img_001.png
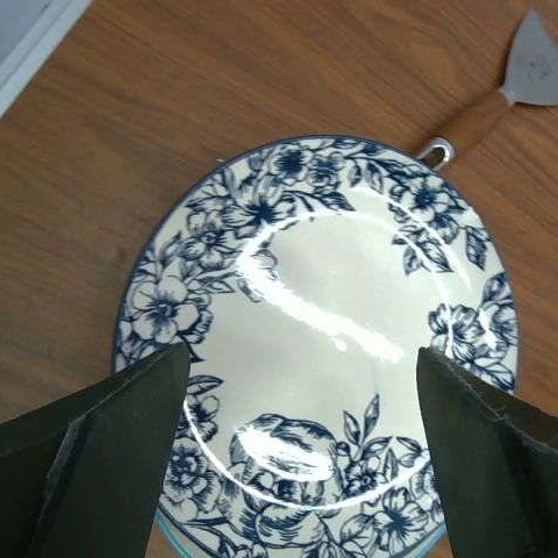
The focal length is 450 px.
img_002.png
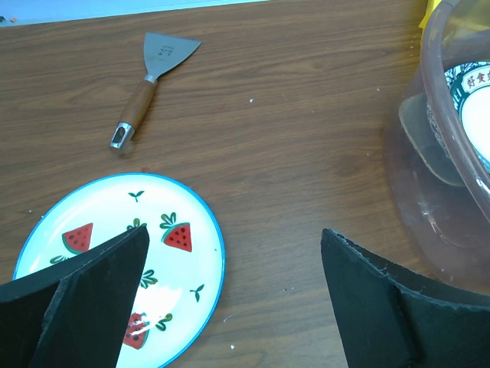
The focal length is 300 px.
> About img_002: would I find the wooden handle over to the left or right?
left
